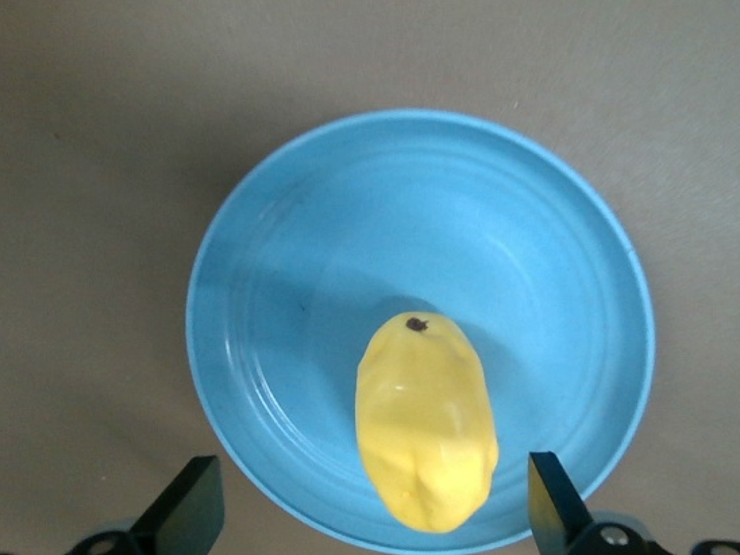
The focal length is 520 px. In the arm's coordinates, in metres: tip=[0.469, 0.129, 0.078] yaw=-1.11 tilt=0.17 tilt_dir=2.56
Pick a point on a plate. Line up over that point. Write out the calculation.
Plate: pixel (385, 214)
Spot straight below the gripper: (391, 437)
Offset right in the image: about -0.011 m
Offset up in the image: about 0.077 m
Image right, in the arm's axes = (cos(yaw), sin(yaw)) = (cos(-1.11), sin(-1.11)) = (0.445, -0.896)
Image up, in the arm's axes = (-sin(yaw), cos(yaw)) = (0.896, 0.445)
Move = offset right * image right + offset up * image up = -0.011 * (0.445, -0.896) + 0.077 * (0.896, 0.445) = (0.064, 0.044) m
New position = tip + move = (0.469, 0.129) + (0.064, 0.044) = (0.533, 0.173) m
Length of the move = sqrt(0.064^2 + 0.044^2) = 0.078 m
Lined up to begin with (within 0.02 m)? 0.078 >= 0.02, so no
